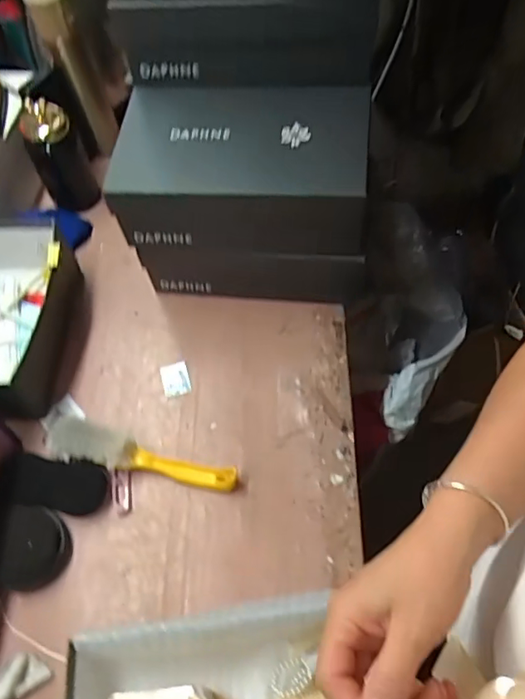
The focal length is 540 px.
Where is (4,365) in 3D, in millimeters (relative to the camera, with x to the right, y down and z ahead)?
(-346, 25, 725)

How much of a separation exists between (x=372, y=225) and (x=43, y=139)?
0.599m

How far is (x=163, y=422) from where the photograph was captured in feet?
2.229

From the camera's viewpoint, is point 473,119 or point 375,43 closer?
point 375,43

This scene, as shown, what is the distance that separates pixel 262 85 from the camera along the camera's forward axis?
28.25 inches

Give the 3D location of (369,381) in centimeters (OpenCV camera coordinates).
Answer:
(17.0, 5.5, 84.8)

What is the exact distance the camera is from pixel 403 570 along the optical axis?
302 millimetres

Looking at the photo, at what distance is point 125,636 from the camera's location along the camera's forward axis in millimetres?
465

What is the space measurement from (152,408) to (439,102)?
2.474ft

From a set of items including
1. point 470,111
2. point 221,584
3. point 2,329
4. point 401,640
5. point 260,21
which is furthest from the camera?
point 470,111

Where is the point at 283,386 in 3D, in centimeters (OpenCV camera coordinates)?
(2.8, 5.1, 69.5)

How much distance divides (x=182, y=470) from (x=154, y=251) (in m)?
0.282

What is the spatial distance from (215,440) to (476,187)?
2.549ft

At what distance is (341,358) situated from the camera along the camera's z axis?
704 mm

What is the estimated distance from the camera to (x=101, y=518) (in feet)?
2.060

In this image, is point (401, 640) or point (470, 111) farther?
point (470, 111)

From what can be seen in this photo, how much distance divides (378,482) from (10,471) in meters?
0.885

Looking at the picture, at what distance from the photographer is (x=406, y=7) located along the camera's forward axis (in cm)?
85.7

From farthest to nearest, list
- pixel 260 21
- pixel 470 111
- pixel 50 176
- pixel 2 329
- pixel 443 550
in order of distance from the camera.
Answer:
pixel 470 111, pixel 50 176, pixel 2 329, pixel 260 21, pixel 443 550

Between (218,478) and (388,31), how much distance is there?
71.8cm

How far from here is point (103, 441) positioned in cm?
62.6

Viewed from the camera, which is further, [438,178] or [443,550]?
[438,178]

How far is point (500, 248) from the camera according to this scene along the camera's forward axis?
107.4 centimetres
